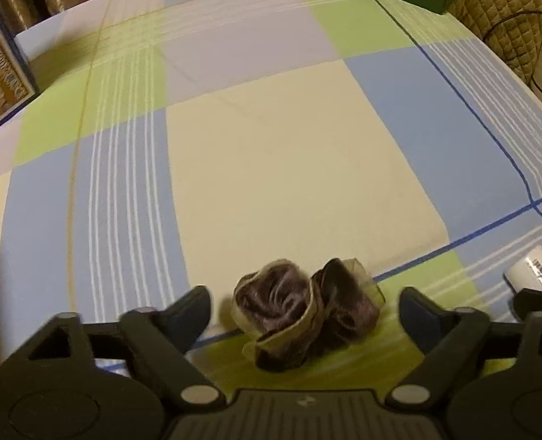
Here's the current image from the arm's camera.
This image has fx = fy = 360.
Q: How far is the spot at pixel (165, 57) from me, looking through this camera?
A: I'd say 28.8 centimetres.
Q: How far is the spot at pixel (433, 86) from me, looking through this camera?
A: I'd say 24.8 centimetres.
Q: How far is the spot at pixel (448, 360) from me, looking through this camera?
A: I'd say 6.9 centimetres.
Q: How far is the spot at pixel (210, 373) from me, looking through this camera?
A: I'd say 16.7 centimetres.
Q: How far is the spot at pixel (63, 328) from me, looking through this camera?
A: I'd say 8.3 centimetres.
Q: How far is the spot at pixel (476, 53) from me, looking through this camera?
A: I'd say 26.7 centimetres.
